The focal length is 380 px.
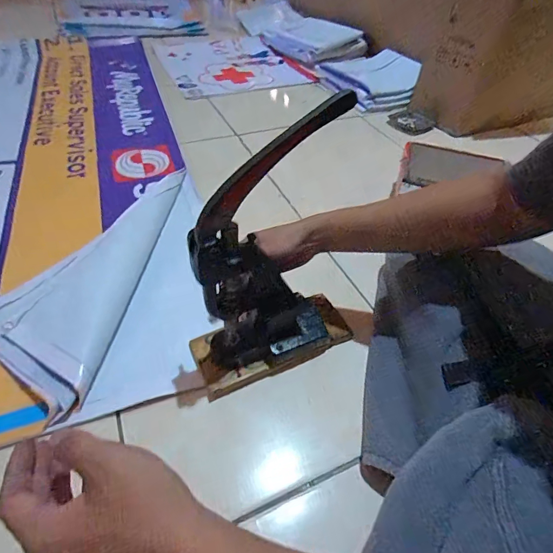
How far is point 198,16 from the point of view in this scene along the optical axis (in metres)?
1.664

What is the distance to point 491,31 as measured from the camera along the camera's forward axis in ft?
3.107

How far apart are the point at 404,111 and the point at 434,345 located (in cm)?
86.9

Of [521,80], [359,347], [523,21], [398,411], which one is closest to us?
[398,411]

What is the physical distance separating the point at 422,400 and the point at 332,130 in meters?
0.870

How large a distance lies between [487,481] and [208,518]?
0.269 m

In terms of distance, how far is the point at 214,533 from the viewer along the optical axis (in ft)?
0.690

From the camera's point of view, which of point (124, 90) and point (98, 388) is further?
point (124, 90)

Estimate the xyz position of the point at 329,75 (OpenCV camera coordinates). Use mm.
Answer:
(193, -742, 1324)

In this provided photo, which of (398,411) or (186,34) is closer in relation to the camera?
(398,411)

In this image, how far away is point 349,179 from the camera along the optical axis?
1.171 m

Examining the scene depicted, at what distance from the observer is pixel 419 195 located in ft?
1.544

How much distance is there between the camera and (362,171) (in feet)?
3.843

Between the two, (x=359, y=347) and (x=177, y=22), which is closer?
(x=359, y=347)

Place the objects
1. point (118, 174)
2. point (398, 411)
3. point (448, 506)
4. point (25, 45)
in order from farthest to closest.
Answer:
point (25, 45), point (118, 174), point (398, 411), point (448, 506)

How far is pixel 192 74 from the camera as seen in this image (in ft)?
4.302

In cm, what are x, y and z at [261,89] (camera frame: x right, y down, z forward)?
(-5.5, -66.3, 126.7)

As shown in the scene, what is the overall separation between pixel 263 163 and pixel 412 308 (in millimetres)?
302

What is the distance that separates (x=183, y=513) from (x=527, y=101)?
132.7 cm

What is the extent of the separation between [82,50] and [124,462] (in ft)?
5.192

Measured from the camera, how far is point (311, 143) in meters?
1.095

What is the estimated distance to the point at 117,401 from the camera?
0.492 m

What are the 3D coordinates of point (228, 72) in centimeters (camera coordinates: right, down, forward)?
(-18.4, -77.6, 135.1)
